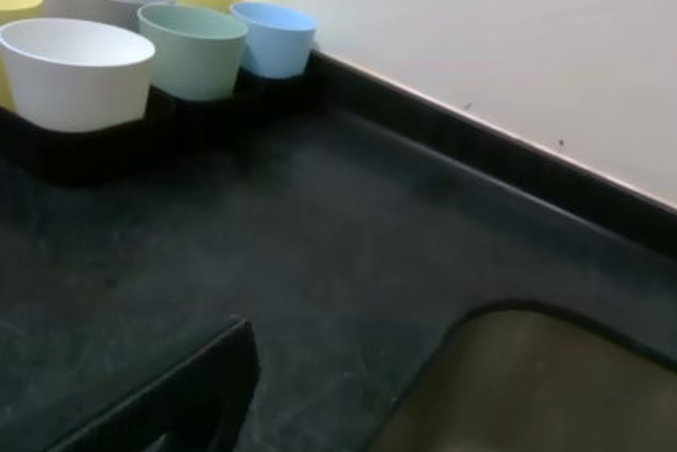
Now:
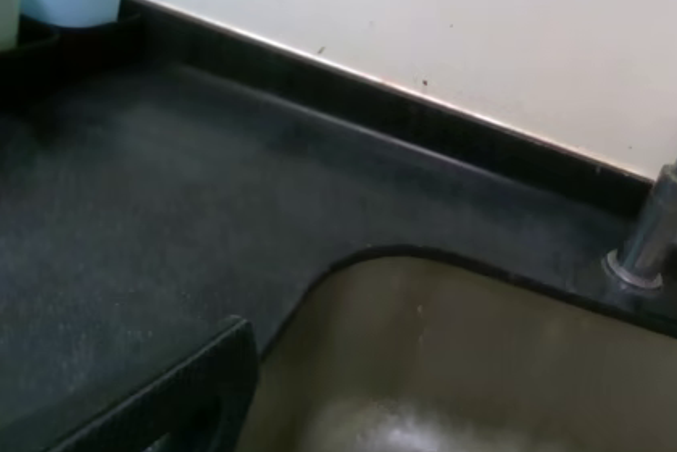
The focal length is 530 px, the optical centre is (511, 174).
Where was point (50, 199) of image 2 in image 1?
[246, 225]
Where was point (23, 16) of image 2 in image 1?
[241, 69]
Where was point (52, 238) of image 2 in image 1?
[246, 259]
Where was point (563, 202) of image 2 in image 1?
out of view
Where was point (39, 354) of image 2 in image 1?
hidden
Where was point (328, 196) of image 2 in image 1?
[465, 244]
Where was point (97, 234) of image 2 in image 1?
[278, 260]
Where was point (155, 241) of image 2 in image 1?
[322, 271]
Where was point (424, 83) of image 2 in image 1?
[560, 142]
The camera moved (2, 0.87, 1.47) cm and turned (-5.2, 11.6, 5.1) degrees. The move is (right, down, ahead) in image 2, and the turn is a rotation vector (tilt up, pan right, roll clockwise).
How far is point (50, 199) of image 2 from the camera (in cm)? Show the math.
Match in image 1: (246, 225)
Lens distortion: small
Corrected for the turn = (246, 225) rotated by (5.2, -11.6, -5.1) degrees = (102, 212)
Disparity in x = 102 - 50 = 52 px
Pixels from centre = 102 - 511 = -409 px
Depth = (focal length × move right - pixels from centre × move ahead) / disparity = (530 × 2 - (-409) × 1.47) / 52 = (1060 - (-601.23)) / 52 = 1661.23 / 52 = 31.9 cm
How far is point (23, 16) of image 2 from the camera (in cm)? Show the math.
Match in image 1: (241, 69)
Lens distortion: small
Corrected for the turn = (241, 69) rotated by (5.2, -11.6, -5.1) degrees = (67, 33)
Disparity in x = 67 - 23 = 44 px
Pixels from centre = 67 - 511 = -444 px
Depth = (focal length × move right - pixels from centre × move ahead) / disparity = (530 × 2 - (-444) × 1.47) / 44 = (1060 - (-652.68)) / 44 = 1712.68 / 44 = 38.9 cm
